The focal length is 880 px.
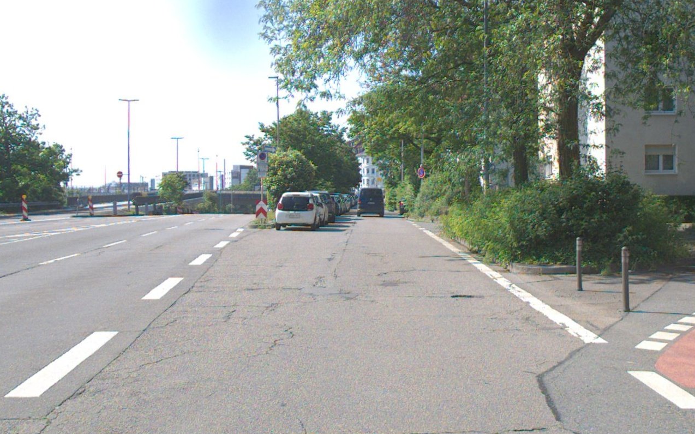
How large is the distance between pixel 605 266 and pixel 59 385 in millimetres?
12177

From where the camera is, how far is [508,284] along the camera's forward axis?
565 inches

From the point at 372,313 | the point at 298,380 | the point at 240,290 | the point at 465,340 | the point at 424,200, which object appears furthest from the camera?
the point at 424,200

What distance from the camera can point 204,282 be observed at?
578 inches

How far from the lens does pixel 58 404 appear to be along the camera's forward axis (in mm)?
6284

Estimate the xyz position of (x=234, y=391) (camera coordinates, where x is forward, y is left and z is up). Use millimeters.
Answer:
(6805, 859, -1264)

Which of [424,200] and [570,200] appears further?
[424,200]

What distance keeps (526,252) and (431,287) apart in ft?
14.0

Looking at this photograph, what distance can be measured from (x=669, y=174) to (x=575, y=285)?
3017cm

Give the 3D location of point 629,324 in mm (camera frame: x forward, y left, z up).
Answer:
(10041, -3251, -1180)

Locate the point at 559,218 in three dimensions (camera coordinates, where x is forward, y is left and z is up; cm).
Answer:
(1748, -425, -3)

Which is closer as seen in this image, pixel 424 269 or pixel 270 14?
pixel 424 269

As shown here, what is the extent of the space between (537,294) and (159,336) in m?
6.15

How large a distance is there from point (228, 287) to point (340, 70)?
307 inches

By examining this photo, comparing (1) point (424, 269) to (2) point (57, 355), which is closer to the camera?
(2) point (57, 355)

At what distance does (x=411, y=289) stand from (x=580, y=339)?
198 inches

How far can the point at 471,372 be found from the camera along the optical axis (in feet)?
24.2

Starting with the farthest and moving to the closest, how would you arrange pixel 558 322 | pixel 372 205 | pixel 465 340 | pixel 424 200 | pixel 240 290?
pixel 372 205
pixel 424 200
pixel 240 290
pixel 558 322
pixel 465 340

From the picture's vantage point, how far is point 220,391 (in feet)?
22.1

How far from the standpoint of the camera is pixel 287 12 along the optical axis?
2306 cm

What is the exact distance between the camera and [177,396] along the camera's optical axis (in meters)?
6.55

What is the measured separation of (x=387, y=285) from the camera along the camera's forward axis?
14.3 meters

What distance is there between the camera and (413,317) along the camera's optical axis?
1066cm
